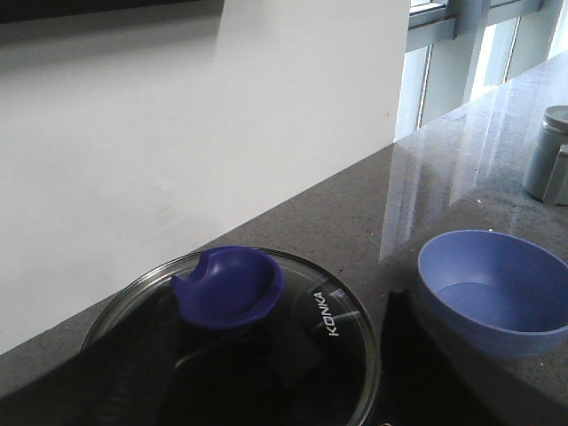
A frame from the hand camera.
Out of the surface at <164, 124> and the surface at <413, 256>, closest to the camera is the surface at <164, 124>.
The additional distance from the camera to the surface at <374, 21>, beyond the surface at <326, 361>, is 0.425 metres.
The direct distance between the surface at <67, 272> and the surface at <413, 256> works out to 0.400 metres.
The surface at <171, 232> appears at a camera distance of 0.528 metres.
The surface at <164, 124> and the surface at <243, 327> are 0.305 metres apart.
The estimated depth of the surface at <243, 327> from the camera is 0.215 metres.
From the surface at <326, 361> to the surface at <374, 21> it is 0.562 metres.
